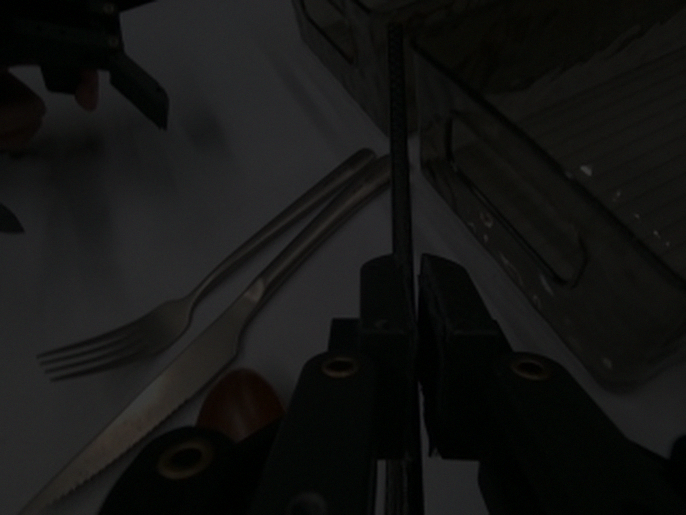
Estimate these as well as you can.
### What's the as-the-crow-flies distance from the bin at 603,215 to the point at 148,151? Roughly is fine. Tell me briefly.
Close to 28 cm.

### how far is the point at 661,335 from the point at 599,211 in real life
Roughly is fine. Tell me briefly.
Straight line: 4 cm.

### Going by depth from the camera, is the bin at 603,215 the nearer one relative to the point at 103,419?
yes

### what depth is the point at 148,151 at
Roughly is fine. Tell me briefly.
Its depth is about 31 cm.

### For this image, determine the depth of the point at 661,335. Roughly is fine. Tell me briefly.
That's 13 cm.

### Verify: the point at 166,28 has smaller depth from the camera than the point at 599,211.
no

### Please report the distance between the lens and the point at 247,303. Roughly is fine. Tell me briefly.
Looks like 22 cm.

